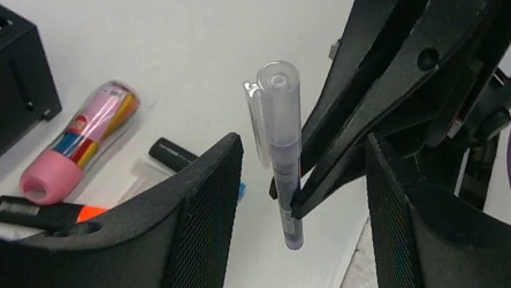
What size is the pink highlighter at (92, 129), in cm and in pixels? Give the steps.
True size ≈ 13.4 cm
Opposite edges: (31, 199), (129, 88)
Size in pixels = √((129 − 31)² + (199 − 88)²) = 148 px
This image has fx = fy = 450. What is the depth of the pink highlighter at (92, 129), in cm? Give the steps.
Depth = focal length × true size / size in pixels = 450 × 13.4 / 148 = 40.7 cm
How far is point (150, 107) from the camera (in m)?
0.51
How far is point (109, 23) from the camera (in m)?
0.56
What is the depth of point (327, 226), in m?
0.48
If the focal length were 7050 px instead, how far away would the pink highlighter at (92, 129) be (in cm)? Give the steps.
Depth = focal length × true size / size in pixels = 7050 × 13.4 / 148 = 638.3 cm
